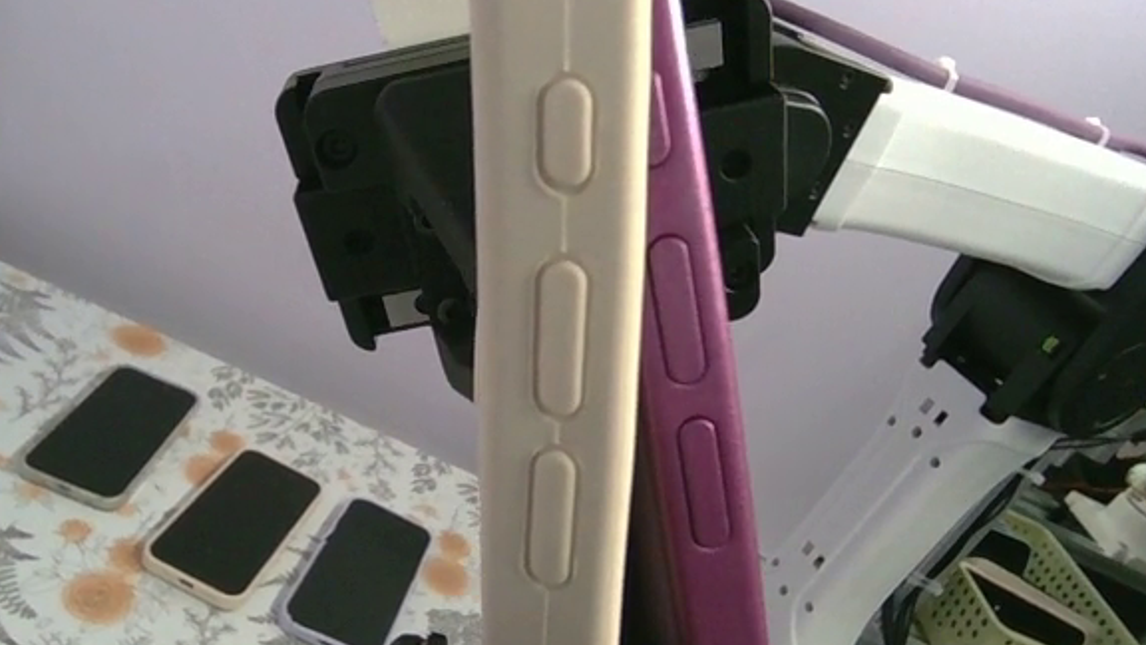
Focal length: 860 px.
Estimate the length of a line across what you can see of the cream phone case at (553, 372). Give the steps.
True size ≈ 1.2 cm
Endpoints: (474, 372), (637, 372)
Apparent size = 637 - 474 = 163 px
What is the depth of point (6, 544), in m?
0.527
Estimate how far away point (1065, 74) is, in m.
0.653
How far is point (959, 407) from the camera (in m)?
0.432
